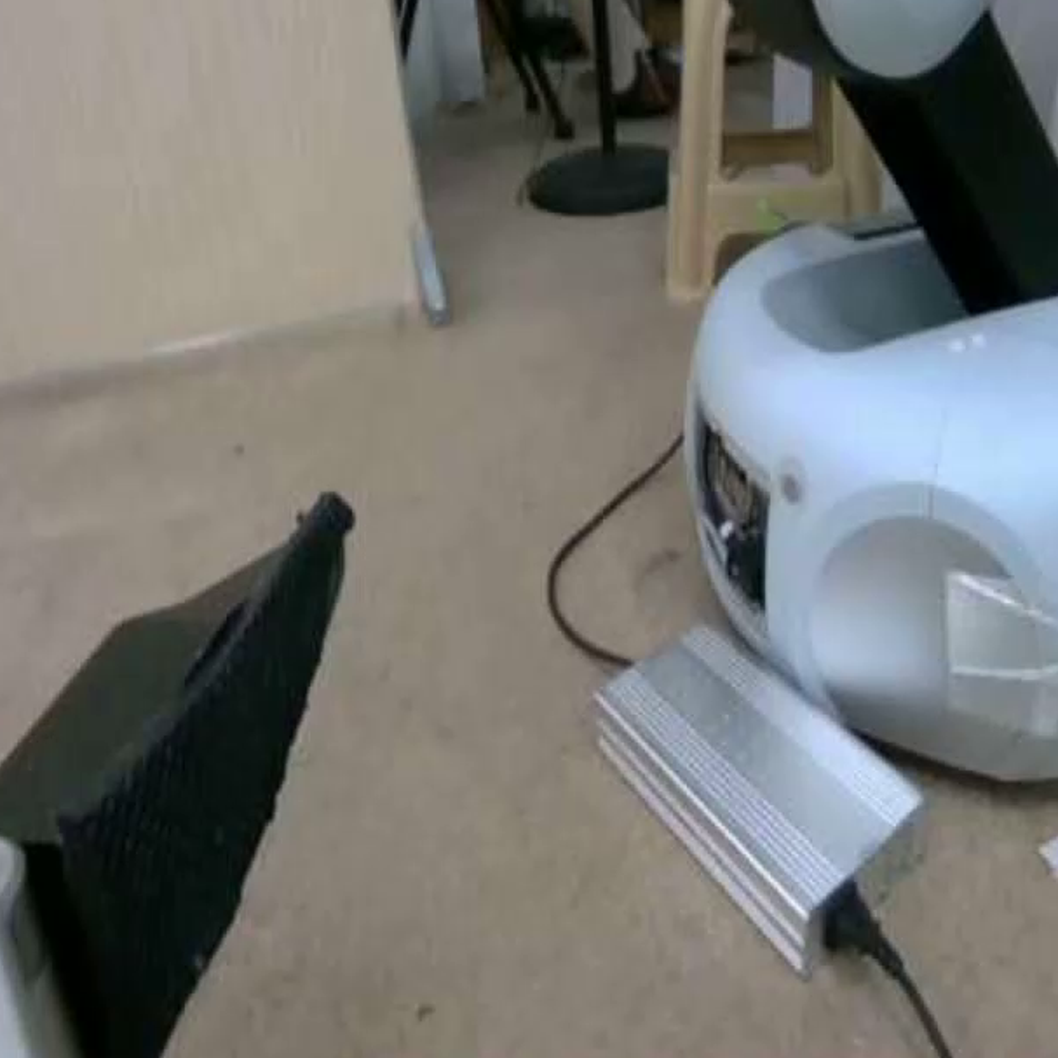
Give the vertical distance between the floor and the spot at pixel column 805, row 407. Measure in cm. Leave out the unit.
20.2
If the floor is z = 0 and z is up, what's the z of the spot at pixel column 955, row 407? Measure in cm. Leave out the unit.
21.6
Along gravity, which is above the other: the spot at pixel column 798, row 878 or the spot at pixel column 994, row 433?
spot at pixel column 994, row 433
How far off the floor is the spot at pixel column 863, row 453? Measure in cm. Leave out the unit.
19.7
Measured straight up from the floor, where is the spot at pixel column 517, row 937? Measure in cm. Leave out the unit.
0.0
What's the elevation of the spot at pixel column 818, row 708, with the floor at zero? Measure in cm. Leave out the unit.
4.3
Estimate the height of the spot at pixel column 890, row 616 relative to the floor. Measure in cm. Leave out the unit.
12.1
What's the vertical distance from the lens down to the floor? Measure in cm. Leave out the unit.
46.5
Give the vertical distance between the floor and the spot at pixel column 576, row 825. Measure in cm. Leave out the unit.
0.0
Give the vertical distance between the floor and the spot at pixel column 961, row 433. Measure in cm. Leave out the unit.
21.0
